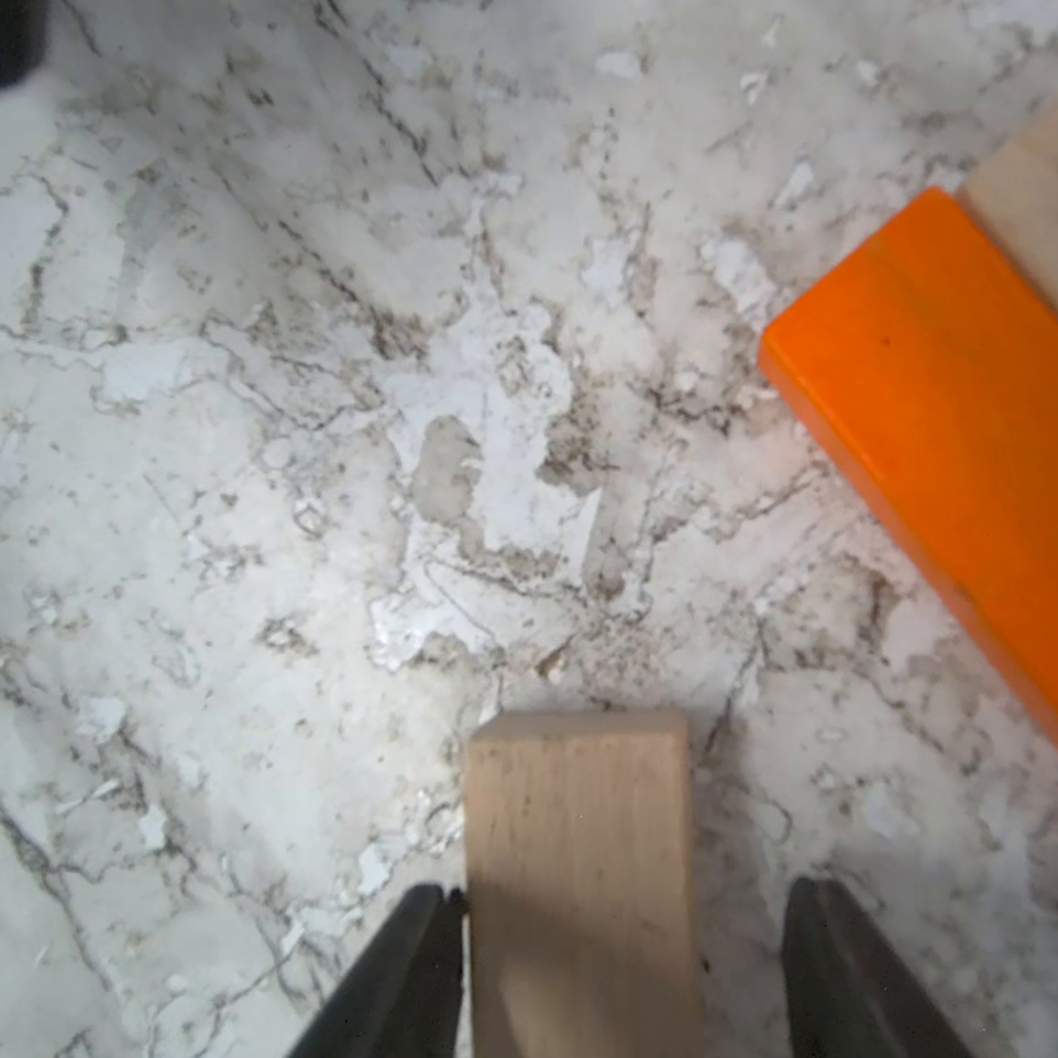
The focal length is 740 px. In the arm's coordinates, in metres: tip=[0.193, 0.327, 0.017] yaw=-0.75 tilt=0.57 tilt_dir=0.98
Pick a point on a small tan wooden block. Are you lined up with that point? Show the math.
Small tan wooden block: at (580, 797)
Where the gripper would land: (602, 935)
Gap right in the picture ≈ -0.002 m
Gap up in the picture ≈ 0.018 m
Picture right, in the arm's axes = (cos(yaw), sin(yaw)) = (cos(-0.75), sin(-0.75)) = (0.732, -0.682)
Picture up, in the arm's axes = (-sin(yaw), cos(yaw)) = (0.682, 0.732)
Move = gap right × picture right + gap up × picture up = -0.002 × (0.732, -0.682) + 0.018 × (0.682, 0.732) = (0.011, 0.015) m
New position = tip + move = (0.193, 0.327) + (0.011, 0.015) = (0.204, 0.342) m
Distance to move = √(0.011² + 0.015²) = 0.019 m
Lined up (within 0.02 m)? 0.019 < 0.02, so yes
